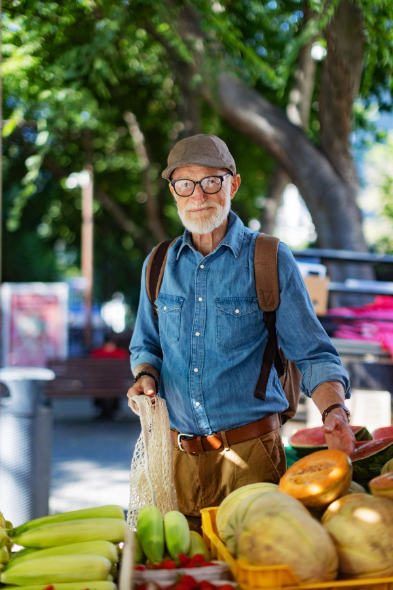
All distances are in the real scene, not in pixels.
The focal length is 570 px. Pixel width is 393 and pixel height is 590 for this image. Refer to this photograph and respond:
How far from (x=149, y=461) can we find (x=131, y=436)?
7.36m

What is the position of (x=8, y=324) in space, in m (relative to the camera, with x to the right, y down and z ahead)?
(-3.66, 0.58, 11.20)

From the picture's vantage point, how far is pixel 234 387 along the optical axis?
7.38 feet

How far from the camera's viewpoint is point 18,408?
481 centimetres

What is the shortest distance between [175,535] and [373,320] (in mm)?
3604

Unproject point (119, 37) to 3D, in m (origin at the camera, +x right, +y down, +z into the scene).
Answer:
(-1.13, -3.77, 8.41)

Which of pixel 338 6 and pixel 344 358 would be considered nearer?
pixel 344 358

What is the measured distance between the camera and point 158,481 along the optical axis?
85.6 inches

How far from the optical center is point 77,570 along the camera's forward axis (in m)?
1.57

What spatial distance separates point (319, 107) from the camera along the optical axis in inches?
316

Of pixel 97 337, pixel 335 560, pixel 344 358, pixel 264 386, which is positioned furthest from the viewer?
pixel 97 337

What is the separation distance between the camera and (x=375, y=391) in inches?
178

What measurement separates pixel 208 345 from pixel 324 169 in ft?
19.7

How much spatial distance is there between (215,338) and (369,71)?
622cm

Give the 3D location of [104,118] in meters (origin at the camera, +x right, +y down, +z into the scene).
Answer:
(-2.07, -3.95, 12.89)

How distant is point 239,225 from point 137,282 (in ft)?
70.9

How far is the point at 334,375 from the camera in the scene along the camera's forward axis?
6.56 ft

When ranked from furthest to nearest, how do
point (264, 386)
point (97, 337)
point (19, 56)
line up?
point (97, 337) → point (19, 56) → point (264, 386)

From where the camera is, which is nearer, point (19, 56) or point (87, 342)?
point (19, 56)

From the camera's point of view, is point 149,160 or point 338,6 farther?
point 149,160

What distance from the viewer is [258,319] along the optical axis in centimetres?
228

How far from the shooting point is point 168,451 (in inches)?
87.8

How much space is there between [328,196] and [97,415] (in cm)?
636
